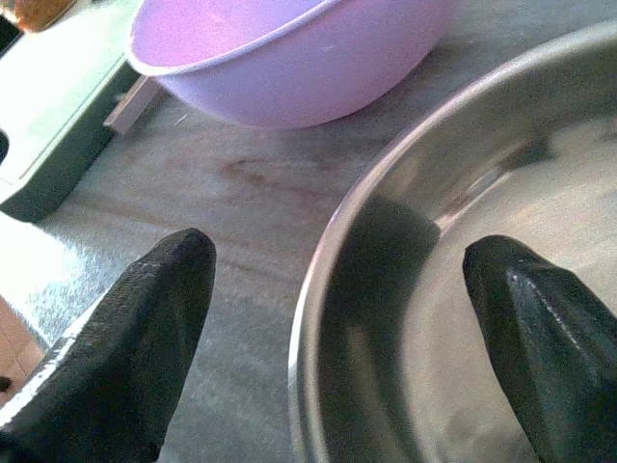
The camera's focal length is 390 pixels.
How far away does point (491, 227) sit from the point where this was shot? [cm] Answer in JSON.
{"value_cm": 11.3}
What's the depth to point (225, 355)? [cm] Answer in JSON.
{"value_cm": 13.1}
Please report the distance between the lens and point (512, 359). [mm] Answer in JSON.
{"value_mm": 77}
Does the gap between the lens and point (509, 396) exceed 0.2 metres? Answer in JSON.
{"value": false}
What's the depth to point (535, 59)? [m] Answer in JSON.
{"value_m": 0.101}
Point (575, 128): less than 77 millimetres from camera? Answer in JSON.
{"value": false}
